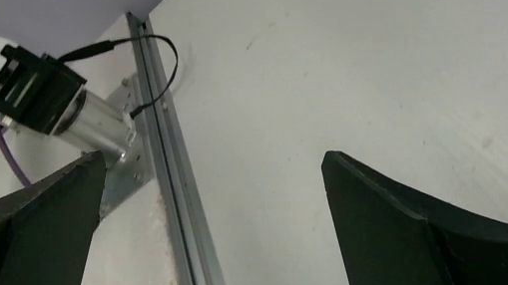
Say how far the tool tip is from the metal rail located at (179, 176).
roughly 26.1 cm
